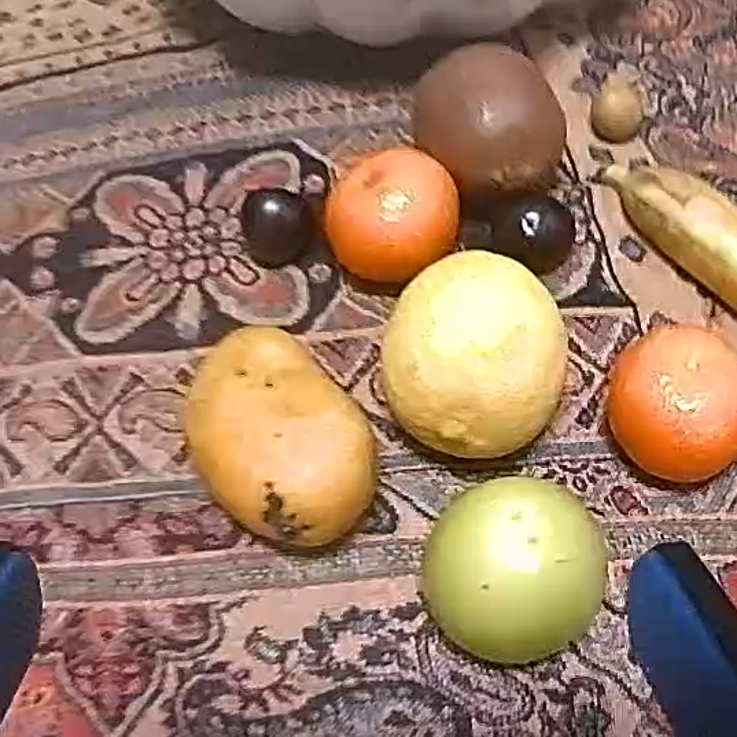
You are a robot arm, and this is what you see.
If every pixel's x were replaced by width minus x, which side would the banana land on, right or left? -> left
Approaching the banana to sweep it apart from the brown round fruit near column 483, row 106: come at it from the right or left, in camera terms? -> left
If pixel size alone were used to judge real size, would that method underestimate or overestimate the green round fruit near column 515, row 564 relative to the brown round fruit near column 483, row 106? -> overestimate
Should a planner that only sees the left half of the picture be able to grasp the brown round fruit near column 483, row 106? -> no
